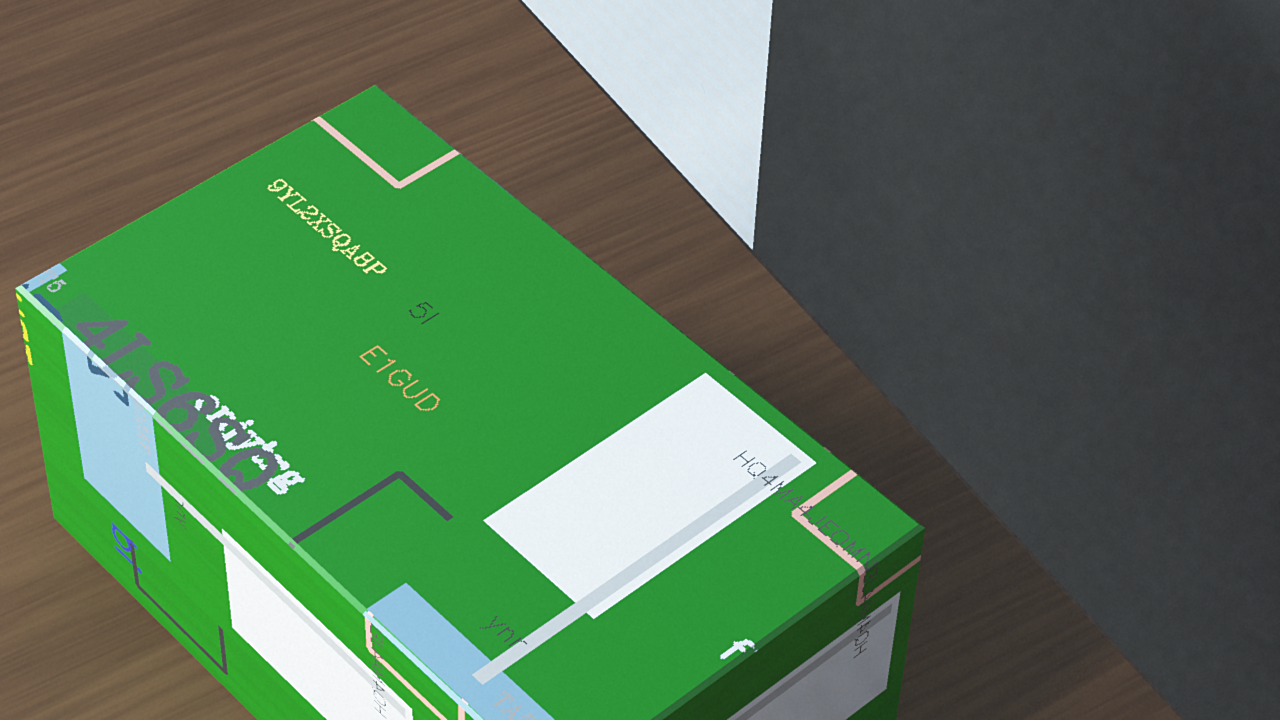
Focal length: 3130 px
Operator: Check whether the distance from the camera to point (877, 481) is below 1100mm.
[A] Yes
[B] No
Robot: A
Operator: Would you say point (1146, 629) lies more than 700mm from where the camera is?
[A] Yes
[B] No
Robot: A
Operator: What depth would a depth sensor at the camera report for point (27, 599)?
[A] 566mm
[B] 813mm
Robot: A
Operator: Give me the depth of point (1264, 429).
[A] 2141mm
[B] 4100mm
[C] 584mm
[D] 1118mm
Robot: D
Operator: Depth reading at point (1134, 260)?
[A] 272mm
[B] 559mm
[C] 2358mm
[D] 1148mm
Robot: D
